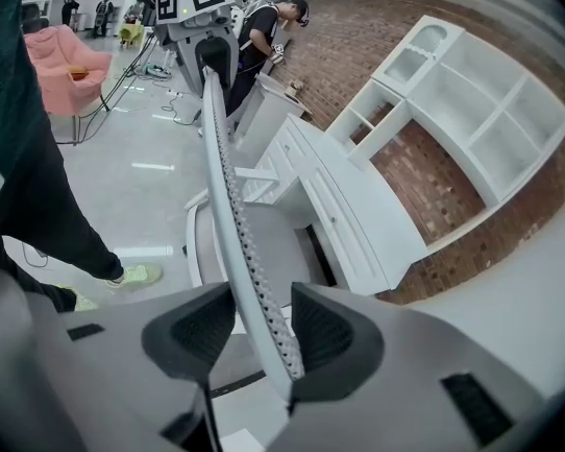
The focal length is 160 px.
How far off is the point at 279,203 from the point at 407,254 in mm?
744

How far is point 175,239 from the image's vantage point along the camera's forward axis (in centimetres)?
82.2

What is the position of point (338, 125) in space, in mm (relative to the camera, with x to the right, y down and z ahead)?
(418, -706, 972)

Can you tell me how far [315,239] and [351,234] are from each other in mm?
928

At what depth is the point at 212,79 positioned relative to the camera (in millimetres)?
166

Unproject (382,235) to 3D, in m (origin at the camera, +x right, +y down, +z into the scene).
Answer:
(0.409, 0.046, 0.601)

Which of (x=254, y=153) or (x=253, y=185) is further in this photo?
(x=254, y=153)

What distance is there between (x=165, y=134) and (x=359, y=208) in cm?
168.4

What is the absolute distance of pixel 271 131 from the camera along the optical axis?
1463mm

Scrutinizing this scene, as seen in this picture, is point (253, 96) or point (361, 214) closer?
point (361, 214)

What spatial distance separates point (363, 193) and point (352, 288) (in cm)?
43.7

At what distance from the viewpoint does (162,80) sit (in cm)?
140.2

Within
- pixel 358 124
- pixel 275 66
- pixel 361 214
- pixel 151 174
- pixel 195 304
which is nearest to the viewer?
pixel 195 304

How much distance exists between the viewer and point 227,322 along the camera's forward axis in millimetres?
101

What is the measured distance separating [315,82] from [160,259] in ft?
7.19

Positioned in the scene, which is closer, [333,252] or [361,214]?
[361,214]

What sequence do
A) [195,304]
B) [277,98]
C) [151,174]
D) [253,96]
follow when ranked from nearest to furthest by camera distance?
[195,304] < [151,174] < [277,98] < [253,96]

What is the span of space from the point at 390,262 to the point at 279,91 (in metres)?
1.73

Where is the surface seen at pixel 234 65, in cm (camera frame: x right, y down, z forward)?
(-7.6, -26.7, 17.5)

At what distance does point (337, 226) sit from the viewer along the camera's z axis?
2.028 ft

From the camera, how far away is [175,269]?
75.0 centimetres

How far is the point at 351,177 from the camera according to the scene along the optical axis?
75.7 centimetres

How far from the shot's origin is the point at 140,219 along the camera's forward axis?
28.47 inches
